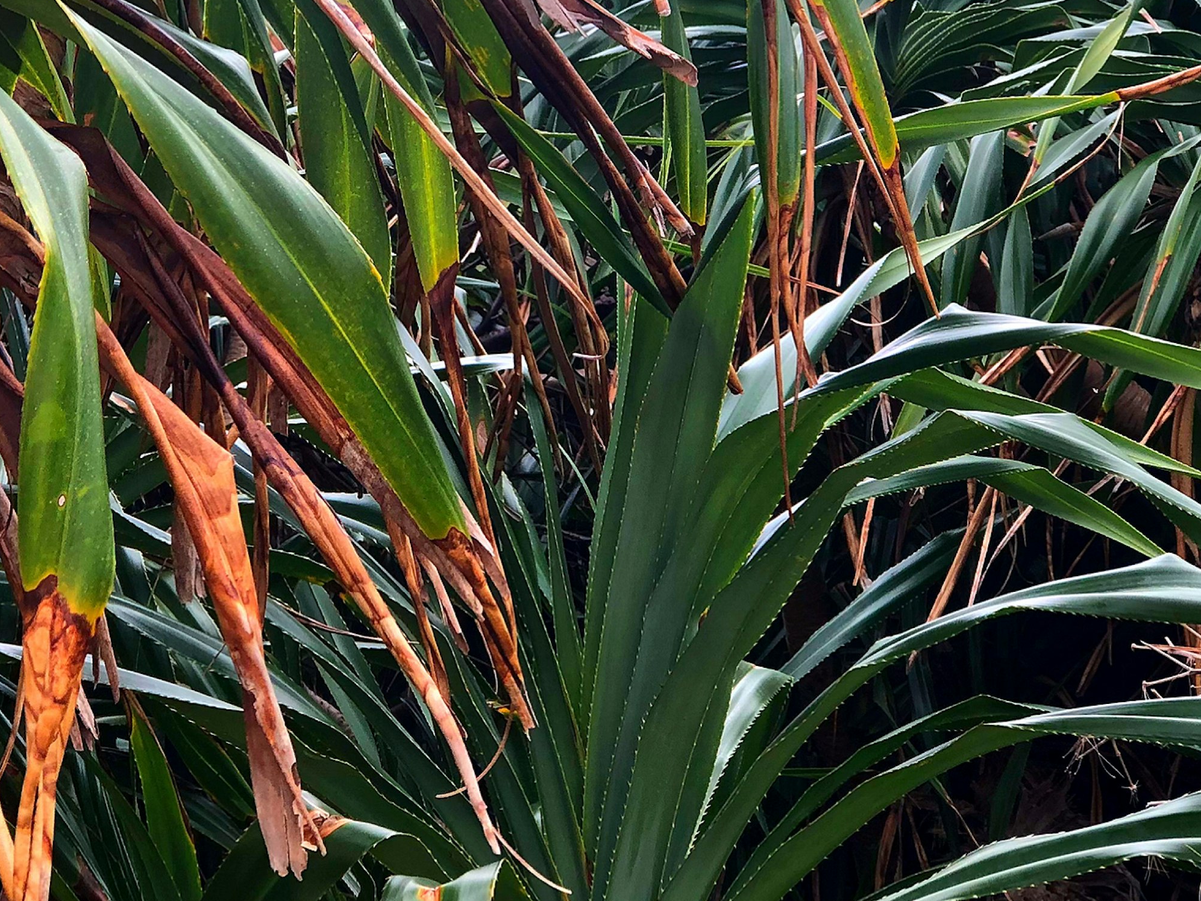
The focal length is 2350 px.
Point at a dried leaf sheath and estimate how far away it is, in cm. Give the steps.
Location: (229, 605)
Edge pixels: (104, 322), (298, 873)
Span in pixels = sqrt((298 - 104)^2 + (873 - 322)^2) = 584 px
Physical span: about 34.2 cm
Depth = focal length * physical span / span in pixels = 2350 * 34.2 / 584 = 137.6 cm
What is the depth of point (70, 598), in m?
1.221
